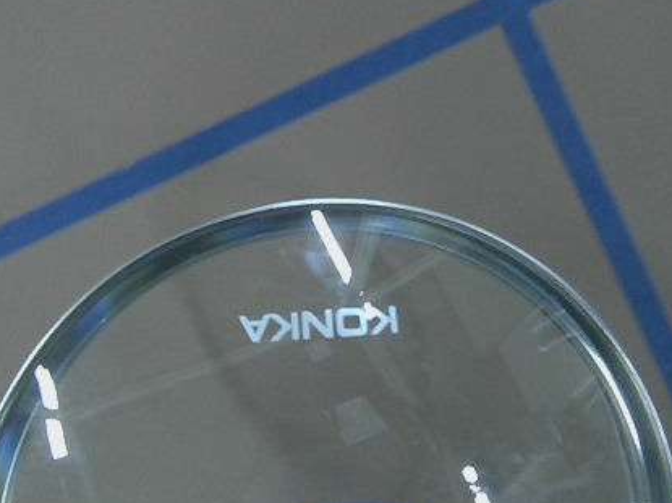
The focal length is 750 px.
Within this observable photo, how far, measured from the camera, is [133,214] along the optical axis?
242 mm

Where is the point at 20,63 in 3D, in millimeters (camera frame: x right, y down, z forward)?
(-100, -59, 231)

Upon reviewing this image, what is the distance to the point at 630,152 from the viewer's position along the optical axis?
245mm

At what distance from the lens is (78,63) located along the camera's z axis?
9.12 inches

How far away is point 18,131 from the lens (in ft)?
0.77

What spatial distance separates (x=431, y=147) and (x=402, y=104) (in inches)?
0.66

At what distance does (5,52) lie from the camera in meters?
0.23

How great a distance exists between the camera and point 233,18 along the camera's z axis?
0.23 meters

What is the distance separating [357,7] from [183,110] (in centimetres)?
6.4

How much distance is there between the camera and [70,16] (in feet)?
0.75

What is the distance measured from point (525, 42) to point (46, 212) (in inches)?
6.42

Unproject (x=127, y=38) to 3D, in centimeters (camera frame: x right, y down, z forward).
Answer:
(-6.6, -6.7, 23.1)

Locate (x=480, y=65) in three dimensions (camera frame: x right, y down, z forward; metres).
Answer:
(0.046, -0.059, 0.238)

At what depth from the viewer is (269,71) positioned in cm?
23.4

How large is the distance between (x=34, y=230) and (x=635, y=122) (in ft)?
0.65

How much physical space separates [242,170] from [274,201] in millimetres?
15

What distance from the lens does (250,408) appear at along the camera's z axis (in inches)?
9.78

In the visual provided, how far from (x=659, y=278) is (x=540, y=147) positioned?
2.33 inches
